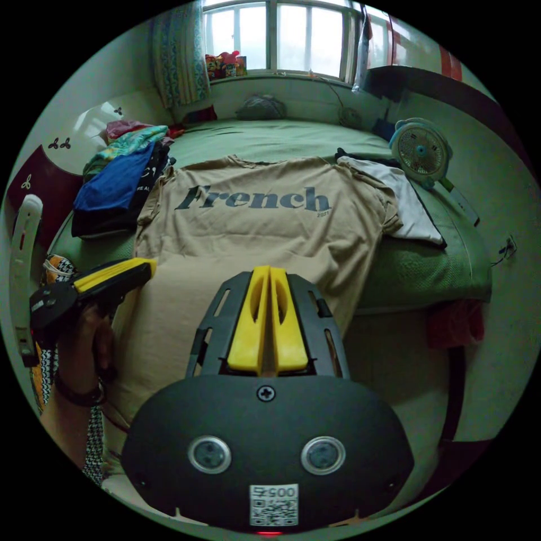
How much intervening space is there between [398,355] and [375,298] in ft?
2.346

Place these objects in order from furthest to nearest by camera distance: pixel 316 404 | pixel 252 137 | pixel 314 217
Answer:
1. pixel 252 137
2. pixel 314 217
3. pixel 316 404

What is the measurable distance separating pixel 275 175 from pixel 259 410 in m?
0.534

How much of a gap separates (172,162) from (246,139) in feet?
1.338

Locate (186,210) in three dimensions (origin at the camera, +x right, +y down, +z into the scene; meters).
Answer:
(-0.236, -0.178, 0.379)

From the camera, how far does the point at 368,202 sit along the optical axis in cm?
31.9

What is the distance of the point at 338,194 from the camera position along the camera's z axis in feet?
1.257

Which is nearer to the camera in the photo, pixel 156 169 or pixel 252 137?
pixel 156 169

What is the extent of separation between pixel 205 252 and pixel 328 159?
0.550 meters

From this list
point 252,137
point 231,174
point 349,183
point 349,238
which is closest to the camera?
point 349,238

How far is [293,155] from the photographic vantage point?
0.533 metres

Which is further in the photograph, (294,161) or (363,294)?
(294,161)

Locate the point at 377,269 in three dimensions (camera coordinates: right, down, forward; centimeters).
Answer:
(22.9, -1.2, 30.2)

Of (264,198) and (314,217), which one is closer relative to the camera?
(314,217)

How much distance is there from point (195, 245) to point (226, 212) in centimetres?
11.4

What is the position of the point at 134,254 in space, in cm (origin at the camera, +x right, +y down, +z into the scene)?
(-37.1, -5.6, 32.9)

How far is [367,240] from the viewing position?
11.52 inches

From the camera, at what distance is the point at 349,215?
0.336 m

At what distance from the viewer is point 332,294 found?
26.5 cm

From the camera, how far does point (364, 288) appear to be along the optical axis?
31.2 centimetres

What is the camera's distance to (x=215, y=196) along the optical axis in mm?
399

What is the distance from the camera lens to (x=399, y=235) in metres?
0.295

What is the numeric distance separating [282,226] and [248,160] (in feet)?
1.261
